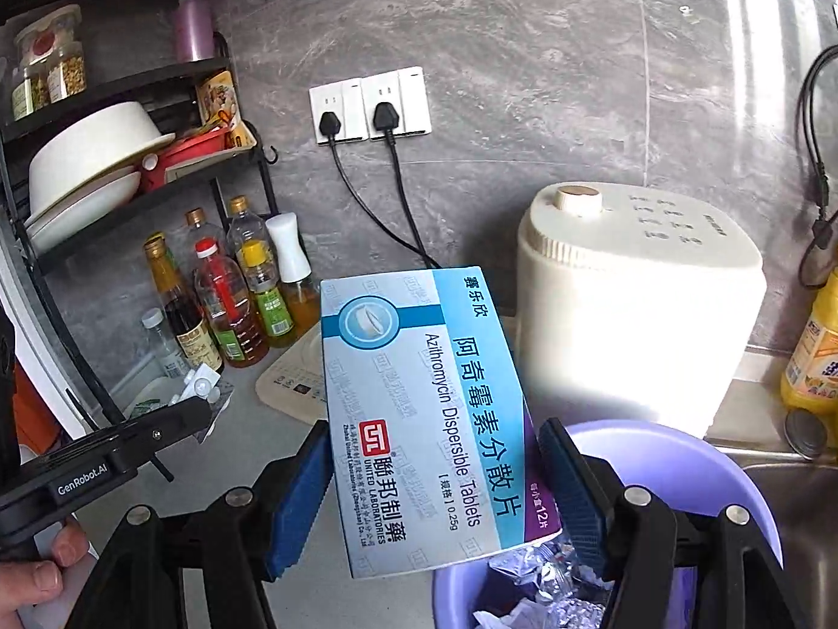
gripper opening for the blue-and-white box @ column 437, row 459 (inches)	2.4
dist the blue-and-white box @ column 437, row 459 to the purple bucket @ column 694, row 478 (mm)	193
